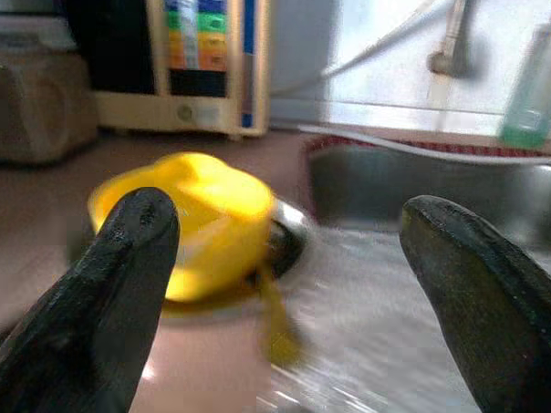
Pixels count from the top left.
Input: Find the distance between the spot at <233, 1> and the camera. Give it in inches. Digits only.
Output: 15.3
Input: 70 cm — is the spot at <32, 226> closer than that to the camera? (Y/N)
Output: Y.
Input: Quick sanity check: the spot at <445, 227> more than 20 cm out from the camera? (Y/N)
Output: N.
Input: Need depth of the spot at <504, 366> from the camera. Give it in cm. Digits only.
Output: 6.5
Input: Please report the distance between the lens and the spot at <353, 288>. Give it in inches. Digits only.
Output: 8.3
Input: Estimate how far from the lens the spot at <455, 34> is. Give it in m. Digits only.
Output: 0.518
